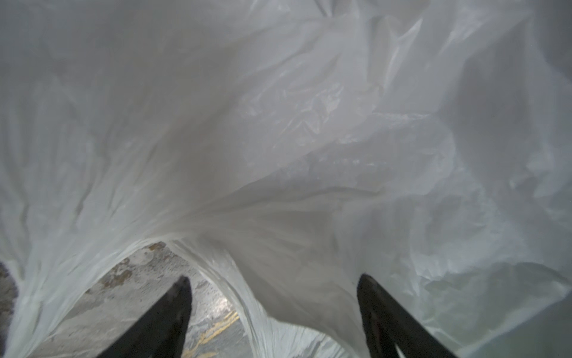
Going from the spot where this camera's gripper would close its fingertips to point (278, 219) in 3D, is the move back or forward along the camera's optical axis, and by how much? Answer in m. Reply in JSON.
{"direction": "forward", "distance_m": 0.035}

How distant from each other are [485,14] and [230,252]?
19.7 centimetres

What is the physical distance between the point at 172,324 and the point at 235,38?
136 mm

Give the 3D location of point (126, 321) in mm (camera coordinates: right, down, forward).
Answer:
(-105, 98, 140)

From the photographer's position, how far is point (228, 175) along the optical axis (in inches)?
5.02

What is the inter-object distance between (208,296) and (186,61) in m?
0.143

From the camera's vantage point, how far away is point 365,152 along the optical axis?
122 millimetres

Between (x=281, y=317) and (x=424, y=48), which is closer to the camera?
(x=424, y=48)

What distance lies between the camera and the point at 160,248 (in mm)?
134

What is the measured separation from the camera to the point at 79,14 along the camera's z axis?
4.72 inches

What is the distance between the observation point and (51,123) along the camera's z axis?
12.7 cm

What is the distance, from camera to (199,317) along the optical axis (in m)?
0.138

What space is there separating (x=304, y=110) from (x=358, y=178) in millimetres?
52

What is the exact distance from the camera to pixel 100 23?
12.0 cm

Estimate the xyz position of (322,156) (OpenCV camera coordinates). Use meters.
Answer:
(0.029, -0.010, 0.124)

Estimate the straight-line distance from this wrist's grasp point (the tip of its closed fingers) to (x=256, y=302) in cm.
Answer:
5.2

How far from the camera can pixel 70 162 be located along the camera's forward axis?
12.9 centimetres

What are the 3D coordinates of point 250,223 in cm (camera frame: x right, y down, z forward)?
(-1.6, 3.1, 13.0)

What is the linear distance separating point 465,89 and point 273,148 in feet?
0.378

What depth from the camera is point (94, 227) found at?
0.133 m

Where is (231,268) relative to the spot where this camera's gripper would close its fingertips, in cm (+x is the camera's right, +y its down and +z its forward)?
(-2.8, 0.9, 3.8)

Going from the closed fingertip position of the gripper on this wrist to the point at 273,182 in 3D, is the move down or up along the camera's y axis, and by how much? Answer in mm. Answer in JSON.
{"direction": "up", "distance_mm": 45}
